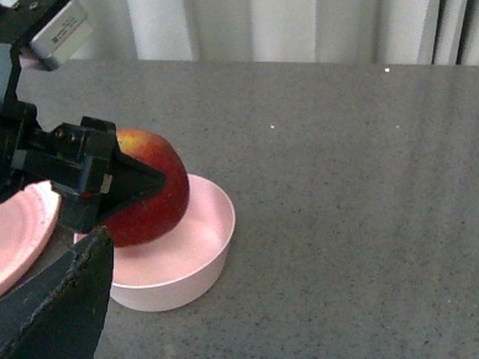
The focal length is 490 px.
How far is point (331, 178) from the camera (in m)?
0.497
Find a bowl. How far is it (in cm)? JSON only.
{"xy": [156, 273], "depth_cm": 39.0}
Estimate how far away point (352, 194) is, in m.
0.476
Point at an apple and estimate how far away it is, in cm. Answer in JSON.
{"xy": [145, 221], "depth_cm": 35.0}
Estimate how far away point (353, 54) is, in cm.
72.2
